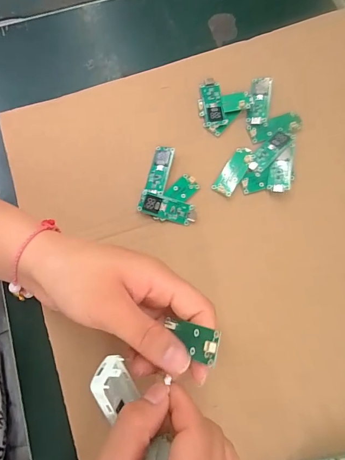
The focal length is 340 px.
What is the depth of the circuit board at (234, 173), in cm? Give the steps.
Edges: (248, 148), (219, 194)
True span ~ 5.0 cm
Apparent span = sqrt((248 - 219)**2 + (194 - 148)**2) = 54 px
Depth = focal length * true span / apparent span = 340 * 5.0 / 54 = 31.5 cm
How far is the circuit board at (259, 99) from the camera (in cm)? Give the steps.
Edges: (261, 77), (256, 126)
True span ~ 4.8 cm
Apparent span = sqrt((261 - 256)**2 + (126 - 77)**2) = 49 px
Depth = focal length * true span / apparent span = 340 * 4.8 / 49 = 33.3 cm
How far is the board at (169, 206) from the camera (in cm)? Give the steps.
Edges: (139, 200), (194, 219)
True span ~ 5.2 cm
Apparent span = sqrt((194 - 139)**2 + (219 - 200)**2) = 58 px
Depth = focal length * true span / apparent span = 340 * 5.2 / 58 = 30.5 cm
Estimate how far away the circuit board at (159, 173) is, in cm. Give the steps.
Edges: (165, 146), (153, 194)
True span ~ 4.5 cm
Apparent span = sqrt((165 - 153)**2 + (194 - 146)**2) = 49 px
Depth = focal length * true span / apparent span = 340 * 4.5 / 49 = 31.2 cm
